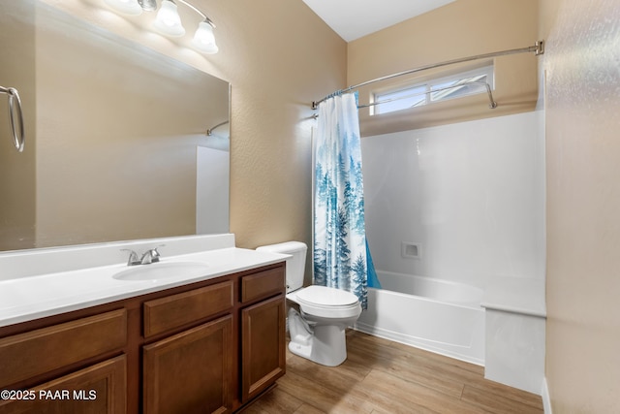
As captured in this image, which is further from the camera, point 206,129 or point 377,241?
point 377,241

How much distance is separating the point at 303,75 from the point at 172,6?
1283mm

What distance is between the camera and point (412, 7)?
2.61m

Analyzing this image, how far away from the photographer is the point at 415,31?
277 centimetres

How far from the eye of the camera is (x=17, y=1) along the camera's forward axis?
3.72 ft

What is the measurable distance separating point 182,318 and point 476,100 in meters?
2.84

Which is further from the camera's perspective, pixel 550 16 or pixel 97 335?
pixel 550 16

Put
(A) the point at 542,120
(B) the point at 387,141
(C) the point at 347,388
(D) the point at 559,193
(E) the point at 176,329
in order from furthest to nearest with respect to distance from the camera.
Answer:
(B) the point at 387,141 → (A) the point at 542,120 → (C) the point at 347,388 → (D) the point at 559,193 → (E) the point at 176,329

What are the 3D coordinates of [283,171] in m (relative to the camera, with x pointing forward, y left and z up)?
(2.33, 0.23, 0.30)

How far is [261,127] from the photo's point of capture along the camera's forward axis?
2.14 meters

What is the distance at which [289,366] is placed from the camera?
1886 millimetres

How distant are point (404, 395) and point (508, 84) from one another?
2545mm

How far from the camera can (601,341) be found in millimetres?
680

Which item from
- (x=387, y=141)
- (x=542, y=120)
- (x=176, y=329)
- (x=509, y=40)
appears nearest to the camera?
(x=176, y=329)

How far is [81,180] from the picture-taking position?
4.21ft

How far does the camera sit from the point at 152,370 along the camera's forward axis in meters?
1.02

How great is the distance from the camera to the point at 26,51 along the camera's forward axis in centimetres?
114

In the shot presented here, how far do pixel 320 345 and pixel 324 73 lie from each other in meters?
2.52

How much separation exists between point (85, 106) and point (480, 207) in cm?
292

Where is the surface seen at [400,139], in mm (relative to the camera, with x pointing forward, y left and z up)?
(2939, -969, 725)

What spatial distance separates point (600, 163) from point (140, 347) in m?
1.52

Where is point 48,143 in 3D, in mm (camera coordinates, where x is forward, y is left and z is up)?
(1194, 1135, 278)

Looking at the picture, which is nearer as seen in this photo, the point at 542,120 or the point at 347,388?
the point at 347,388
